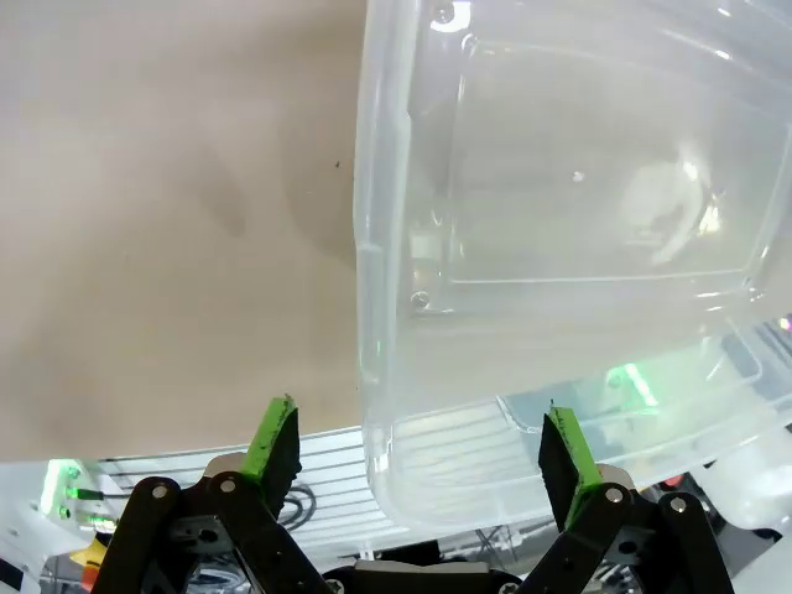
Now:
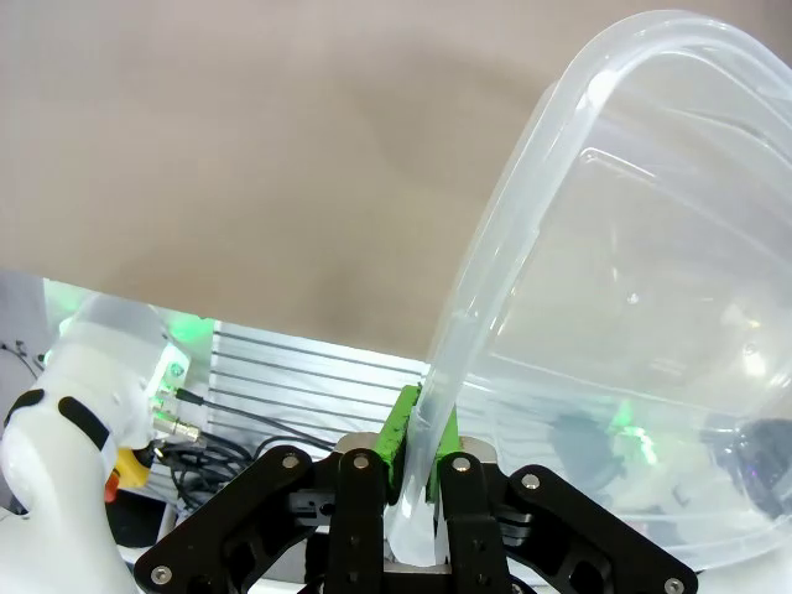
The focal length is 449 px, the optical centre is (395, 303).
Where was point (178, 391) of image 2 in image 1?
[81, 493]
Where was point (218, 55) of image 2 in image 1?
out of view
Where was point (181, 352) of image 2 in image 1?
[67, 455]
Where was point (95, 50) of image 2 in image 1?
out of view
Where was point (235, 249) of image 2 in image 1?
out of view
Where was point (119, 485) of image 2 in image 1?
hidden
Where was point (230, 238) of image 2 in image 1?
out of view
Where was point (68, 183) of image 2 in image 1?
out of view
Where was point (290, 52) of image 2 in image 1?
out of view
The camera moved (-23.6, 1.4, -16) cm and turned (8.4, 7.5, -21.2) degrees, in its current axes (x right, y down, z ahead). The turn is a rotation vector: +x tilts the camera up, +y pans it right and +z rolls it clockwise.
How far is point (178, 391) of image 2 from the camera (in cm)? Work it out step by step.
Same point in image 1: (81, 493)
Lens distortion: too large to triangulate
Depth by eye ~ 49.1 cm
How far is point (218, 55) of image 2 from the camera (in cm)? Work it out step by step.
Same point in image 1: out of view, so can't triangulate
Depth by eye ~ 24.5 cm
